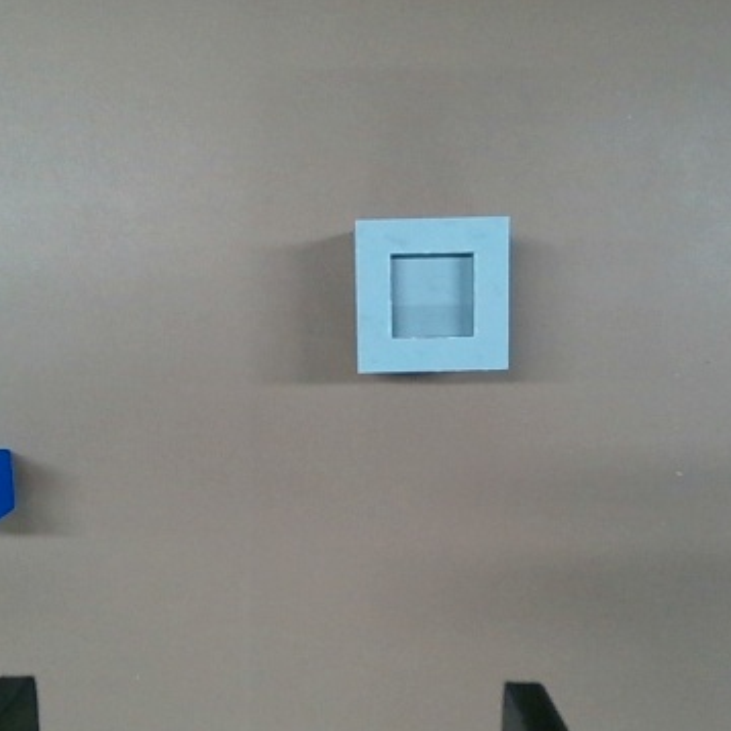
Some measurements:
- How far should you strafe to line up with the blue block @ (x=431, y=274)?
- Right by 67 mm.
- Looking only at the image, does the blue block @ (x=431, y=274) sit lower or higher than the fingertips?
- Higher.
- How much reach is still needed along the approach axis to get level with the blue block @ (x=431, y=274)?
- 336 mm.
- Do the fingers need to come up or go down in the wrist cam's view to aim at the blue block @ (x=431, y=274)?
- Up.
